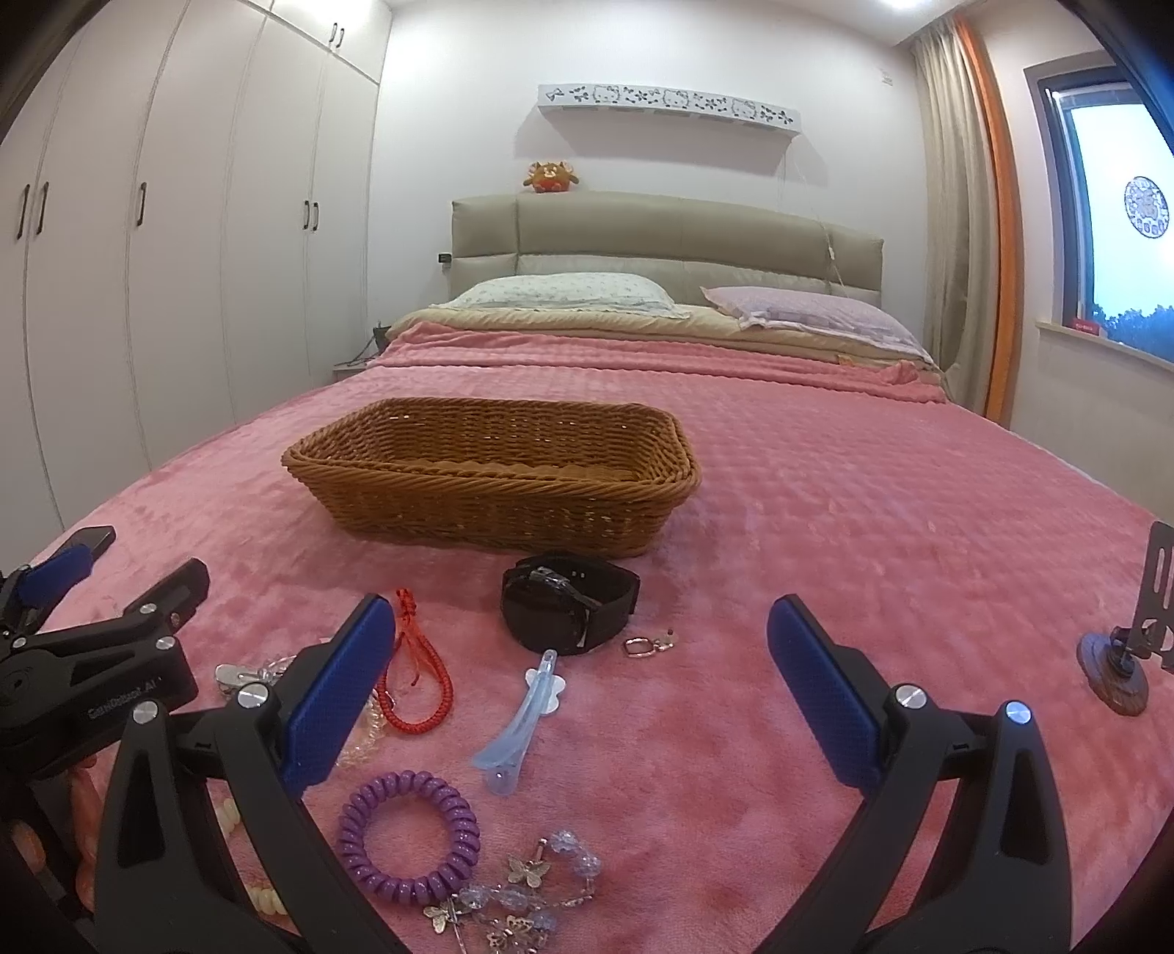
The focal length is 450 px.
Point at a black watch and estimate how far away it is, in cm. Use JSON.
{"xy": [569, 604], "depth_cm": 20.2}
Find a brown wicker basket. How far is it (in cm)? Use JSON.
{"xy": [585, 465], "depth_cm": 40.3}
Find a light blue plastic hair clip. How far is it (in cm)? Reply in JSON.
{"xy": [499, 759], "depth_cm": 13.7}
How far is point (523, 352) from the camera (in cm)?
108.9
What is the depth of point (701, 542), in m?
0.304
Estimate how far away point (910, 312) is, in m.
1.740
